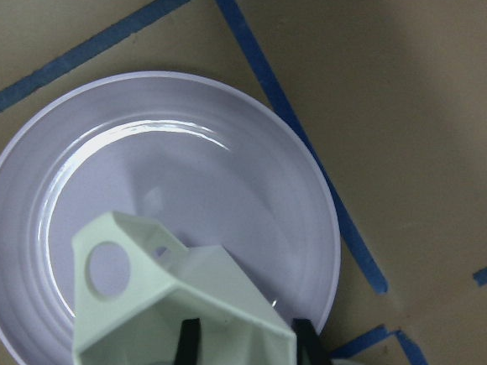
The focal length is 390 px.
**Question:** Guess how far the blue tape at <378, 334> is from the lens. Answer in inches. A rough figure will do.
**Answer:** approximately 10 in

